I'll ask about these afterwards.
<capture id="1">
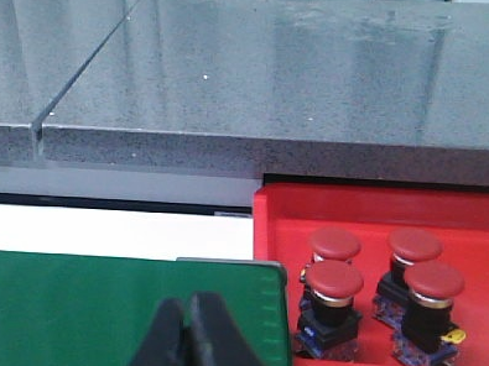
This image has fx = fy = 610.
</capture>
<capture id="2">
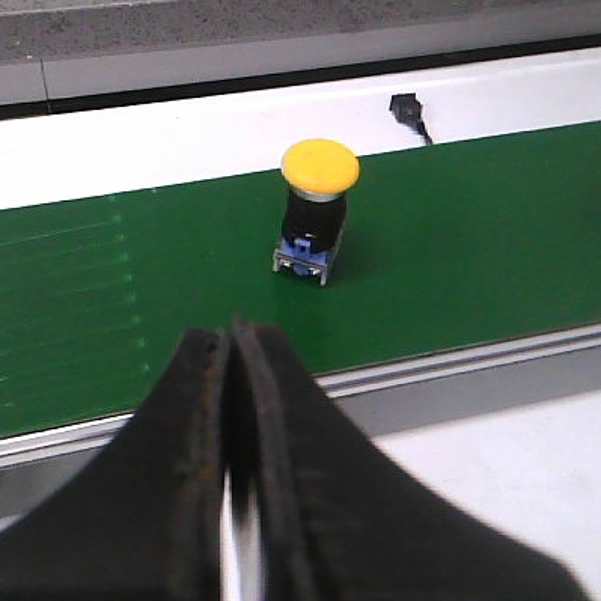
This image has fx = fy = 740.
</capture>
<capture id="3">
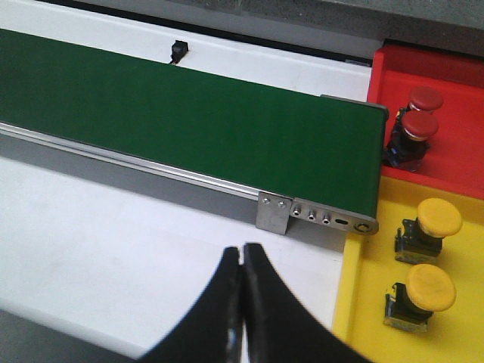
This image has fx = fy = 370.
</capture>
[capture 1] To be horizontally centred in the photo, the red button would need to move left.
